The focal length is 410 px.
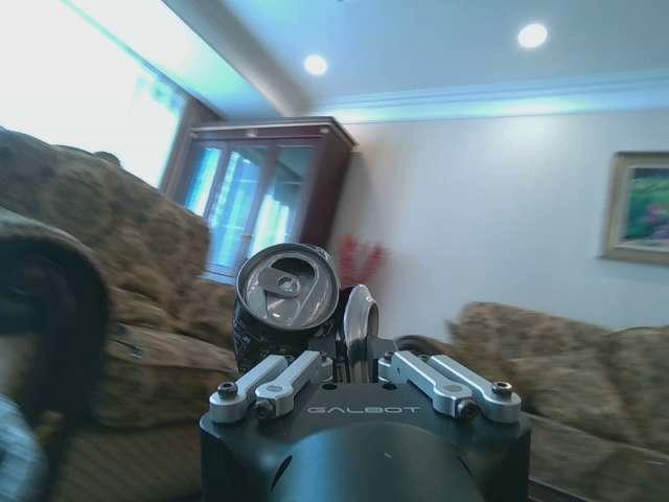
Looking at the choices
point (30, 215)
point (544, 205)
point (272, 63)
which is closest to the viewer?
point (30, 215)

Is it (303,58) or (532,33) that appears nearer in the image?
(532,33)

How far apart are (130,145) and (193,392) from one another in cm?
312.2

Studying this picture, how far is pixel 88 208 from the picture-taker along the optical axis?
1397mm

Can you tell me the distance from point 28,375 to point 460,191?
8.539 ft

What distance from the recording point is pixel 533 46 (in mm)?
2429

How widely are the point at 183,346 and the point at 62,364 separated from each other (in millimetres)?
334

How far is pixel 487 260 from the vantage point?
259.9 centimetres

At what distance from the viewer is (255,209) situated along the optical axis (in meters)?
3.147

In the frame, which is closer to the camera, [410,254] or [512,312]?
[512,312]

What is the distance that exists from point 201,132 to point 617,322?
342.3 cm

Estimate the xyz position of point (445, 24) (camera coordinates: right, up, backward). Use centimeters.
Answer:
(70.1, 137.8, -243.5)

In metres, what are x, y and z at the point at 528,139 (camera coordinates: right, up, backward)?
(1.317, 0.756, -2.686)

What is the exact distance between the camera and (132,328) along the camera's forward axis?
1.069 metres

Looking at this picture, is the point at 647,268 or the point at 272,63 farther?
the point at 272,63

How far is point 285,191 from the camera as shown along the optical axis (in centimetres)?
308.6

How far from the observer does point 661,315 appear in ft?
6.872

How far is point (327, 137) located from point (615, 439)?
242.1cm

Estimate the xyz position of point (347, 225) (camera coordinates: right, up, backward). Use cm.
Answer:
(14.3, 22.1, -319.1)

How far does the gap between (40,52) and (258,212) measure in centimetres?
189.0

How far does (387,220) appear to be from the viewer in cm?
303.1

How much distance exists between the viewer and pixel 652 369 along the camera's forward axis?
71.81 inches

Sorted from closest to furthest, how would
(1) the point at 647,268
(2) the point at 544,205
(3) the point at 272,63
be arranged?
1. (1) the point at 647,268
2. (2) the point at 544,205
3. (3) the point at 272,63
